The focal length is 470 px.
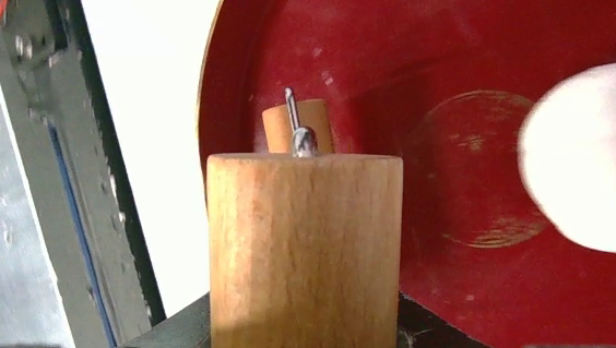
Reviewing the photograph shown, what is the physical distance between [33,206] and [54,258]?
51mm

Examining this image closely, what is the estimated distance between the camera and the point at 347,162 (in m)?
0.07

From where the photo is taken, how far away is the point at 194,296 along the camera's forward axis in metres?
0.33

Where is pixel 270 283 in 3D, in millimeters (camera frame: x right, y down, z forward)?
(-6, 17, 73)

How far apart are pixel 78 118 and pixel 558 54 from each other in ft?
1.09

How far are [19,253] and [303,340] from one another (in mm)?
476

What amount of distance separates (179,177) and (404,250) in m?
0.17

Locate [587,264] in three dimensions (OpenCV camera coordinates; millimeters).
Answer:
(116, 38, 191)

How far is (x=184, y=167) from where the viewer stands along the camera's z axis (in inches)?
12.50

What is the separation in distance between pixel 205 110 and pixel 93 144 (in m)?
0.15

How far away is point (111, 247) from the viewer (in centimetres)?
37.1

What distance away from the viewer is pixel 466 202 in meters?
0.21

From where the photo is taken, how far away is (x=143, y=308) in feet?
1.19

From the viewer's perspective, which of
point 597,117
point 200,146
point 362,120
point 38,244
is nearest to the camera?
point 597,117

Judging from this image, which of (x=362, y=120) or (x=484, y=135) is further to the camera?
(x=362, y=120)

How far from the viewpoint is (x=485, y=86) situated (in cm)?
20.3

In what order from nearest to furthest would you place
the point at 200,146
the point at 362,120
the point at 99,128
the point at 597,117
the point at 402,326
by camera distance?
the point at 402,326
the point at 597,117
the point at 362,120
the point at 200,146
the point at 99,128

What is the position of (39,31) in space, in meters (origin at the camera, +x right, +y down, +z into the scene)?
(-0.204, -0.108, 0.364)

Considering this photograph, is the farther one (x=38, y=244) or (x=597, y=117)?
(x=38, y=244)

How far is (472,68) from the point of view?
0.672ft

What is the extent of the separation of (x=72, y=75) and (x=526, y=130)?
32.5 centimetres

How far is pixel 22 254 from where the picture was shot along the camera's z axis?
0.45 metres
